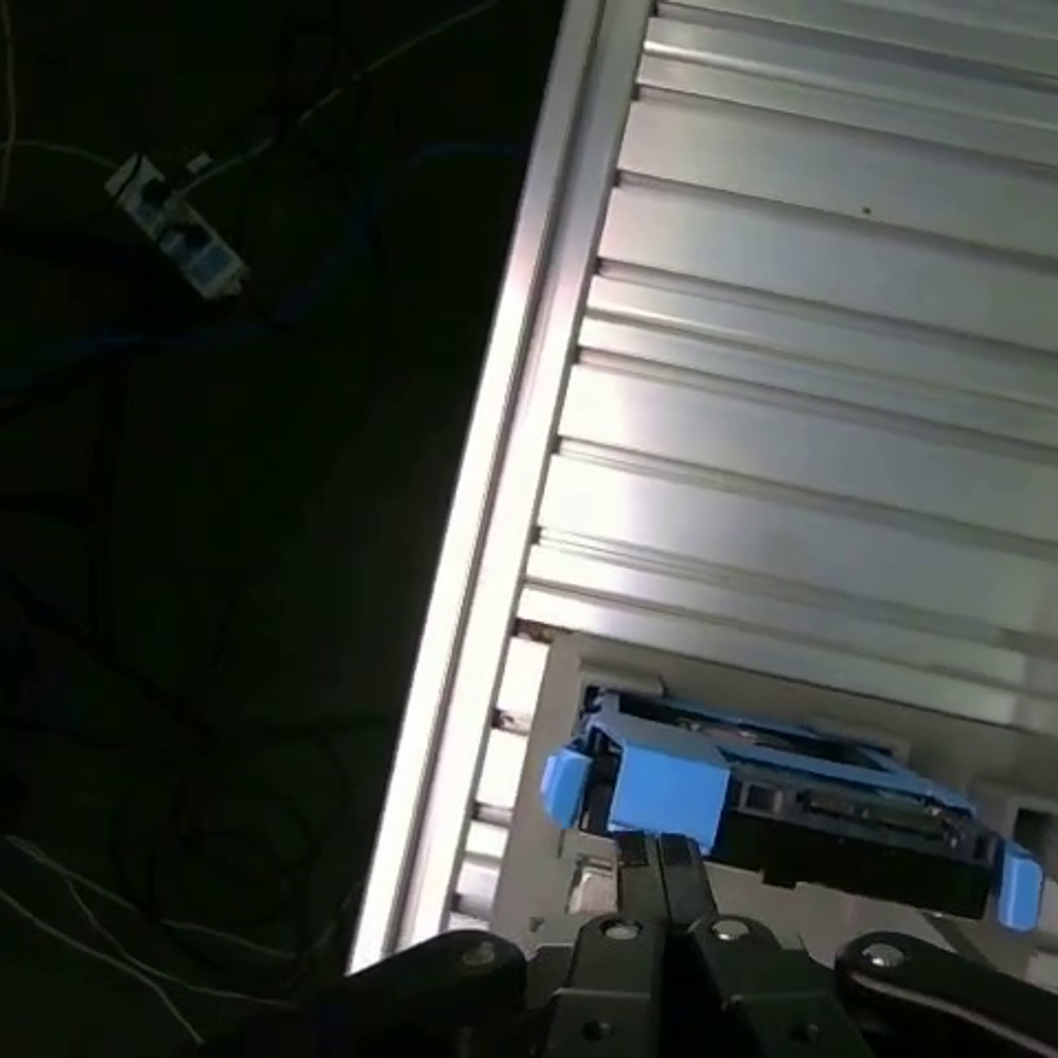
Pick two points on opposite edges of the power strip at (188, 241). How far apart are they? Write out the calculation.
Physical size ≈ 24.4 cm
Endpoints: (119, 168), (237, 293)
Size in the image = √((237 − 119)² + (293 − 168)²) = 172 px
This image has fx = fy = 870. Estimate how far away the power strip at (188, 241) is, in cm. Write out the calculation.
Depth = focal length × physical size / size in the image = 870 × 24.4 / 172 = 123.4 cm
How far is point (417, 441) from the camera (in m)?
1.207
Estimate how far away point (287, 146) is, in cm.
122.5
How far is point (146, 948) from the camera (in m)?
1.203
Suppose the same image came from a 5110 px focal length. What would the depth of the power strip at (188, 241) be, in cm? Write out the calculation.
Depth = focal length × physical size / size in the image = 5110 × 24.4 / 172 = 724.9 cm
